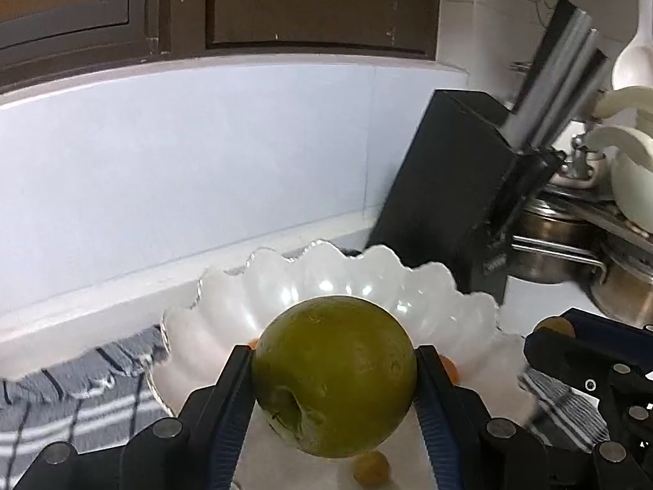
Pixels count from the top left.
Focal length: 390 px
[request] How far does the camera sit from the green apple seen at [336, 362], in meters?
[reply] I'd say 0.094 meters.
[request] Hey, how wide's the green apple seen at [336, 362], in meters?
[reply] It measures about 0.045 meters.
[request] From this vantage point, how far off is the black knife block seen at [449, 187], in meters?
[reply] Around 0.354 meters.
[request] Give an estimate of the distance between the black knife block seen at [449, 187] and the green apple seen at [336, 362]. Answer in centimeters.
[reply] roughly 29.5 centimeters
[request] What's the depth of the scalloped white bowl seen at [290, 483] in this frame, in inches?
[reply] Approximately 8.9 inches.
